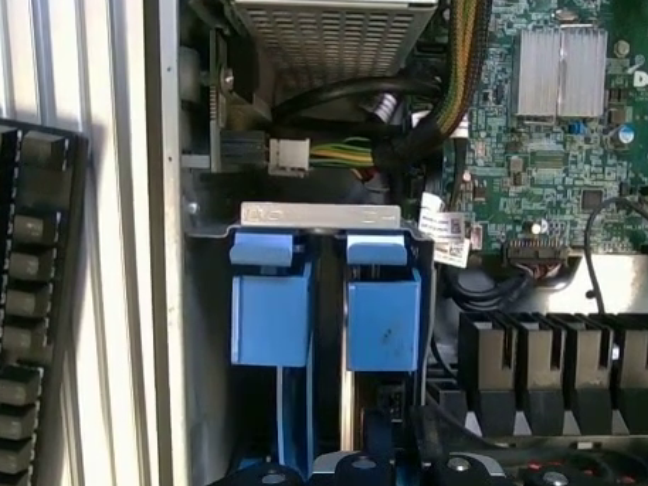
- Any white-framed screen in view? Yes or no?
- no
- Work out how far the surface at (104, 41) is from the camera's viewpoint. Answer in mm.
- about 308 mm
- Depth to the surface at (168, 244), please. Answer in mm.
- about 144 mm
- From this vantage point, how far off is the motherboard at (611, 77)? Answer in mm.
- about 281 mm
